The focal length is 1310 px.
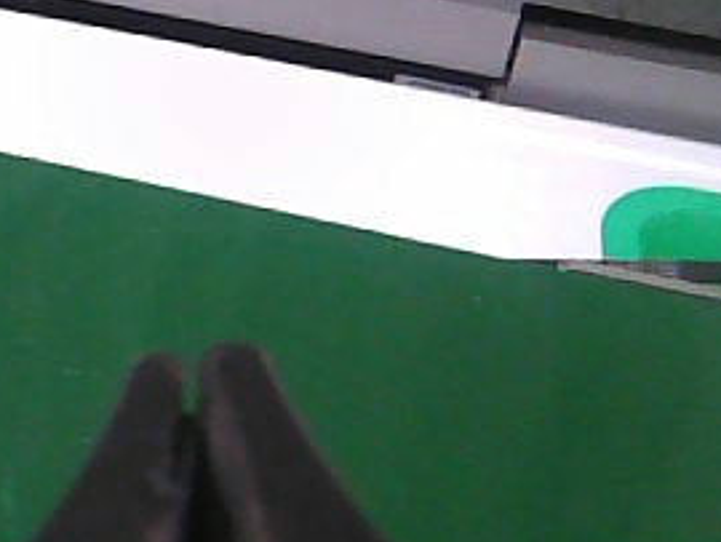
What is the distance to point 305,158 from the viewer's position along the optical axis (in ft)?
1.76

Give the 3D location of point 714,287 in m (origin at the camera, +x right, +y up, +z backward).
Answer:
(0.104, -0.003, -0.415)

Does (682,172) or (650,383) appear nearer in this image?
(650,383)

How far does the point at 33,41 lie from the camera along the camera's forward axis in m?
0.56

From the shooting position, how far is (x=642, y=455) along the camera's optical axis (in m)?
0.36

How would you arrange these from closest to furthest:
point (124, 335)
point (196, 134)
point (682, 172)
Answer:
point (124, 335), point (196, 134), point (682, 172)

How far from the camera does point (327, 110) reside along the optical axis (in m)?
0.56

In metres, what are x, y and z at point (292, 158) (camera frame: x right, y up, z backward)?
(-0.027, 0.045, -0.534)

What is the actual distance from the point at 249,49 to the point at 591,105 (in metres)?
0.15

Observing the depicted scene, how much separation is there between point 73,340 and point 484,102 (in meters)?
0.29

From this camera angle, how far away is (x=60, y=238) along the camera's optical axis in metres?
0.38

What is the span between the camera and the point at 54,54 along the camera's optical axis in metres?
0.56

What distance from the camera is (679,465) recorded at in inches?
14.16

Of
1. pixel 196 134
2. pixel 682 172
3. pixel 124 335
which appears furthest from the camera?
pixel 682 172

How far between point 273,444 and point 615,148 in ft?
1.63

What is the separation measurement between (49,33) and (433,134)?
6.93 inches

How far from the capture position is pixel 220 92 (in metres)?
0.56

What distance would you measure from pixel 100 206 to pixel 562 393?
0.467 ft

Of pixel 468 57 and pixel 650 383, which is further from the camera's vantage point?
pixel 468 57

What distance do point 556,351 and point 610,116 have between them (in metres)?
0.24

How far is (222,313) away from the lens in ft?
1.21

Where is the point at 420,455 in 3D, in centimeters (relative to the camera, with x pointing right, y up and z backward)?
(1.4, -4.6, -34.7)
